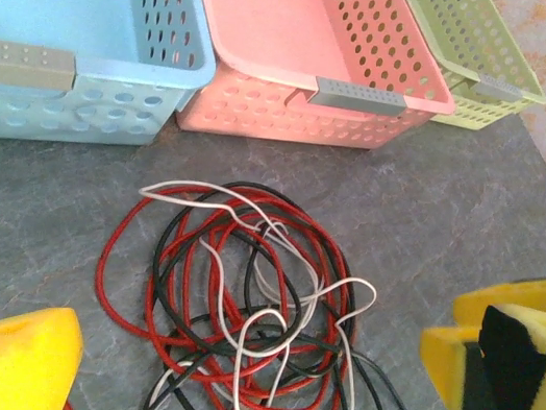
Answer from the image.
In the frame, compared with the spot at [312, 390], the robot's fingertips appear higher.
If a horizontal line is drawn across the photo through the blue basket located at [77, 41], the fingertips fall below it.
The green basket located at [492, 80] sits 14.9 inches from the gripper's fingertips.
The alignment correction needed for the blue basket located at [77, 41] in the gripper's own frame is 5.2 inches left and 1.4 inches up.
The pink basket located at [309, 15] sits 15.3 inches from the gripper's fingertips.
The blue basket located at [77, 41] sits 9.7 inches from the gripper's fingertips.
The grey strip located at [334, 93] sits 7.0 inches from the gripper's fingertips.
